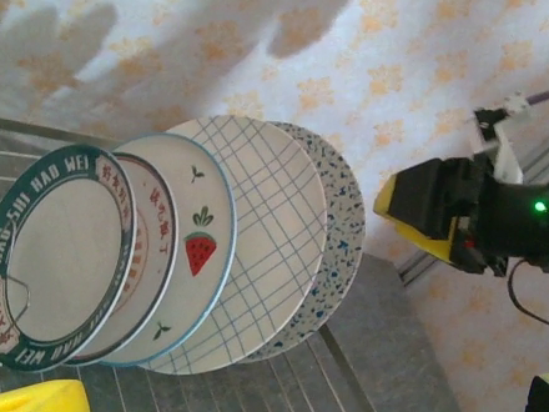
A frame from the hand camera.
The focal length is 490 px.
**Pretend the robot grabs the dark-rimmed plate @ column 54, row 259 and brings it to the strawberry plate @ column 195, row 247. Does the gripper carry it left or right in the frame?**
right

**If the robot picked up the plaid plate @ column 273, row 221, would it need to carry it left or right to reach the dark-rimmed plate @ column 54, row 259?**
left

